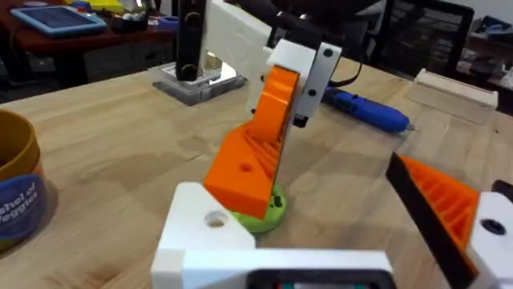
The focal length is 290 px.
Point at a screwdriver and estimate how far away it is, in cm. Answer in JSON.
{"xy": [369, 111], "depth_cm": 59.2}
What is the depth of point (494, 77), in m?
1.517
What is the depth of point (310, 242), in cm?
34.5
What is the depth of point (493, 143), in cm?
61.4
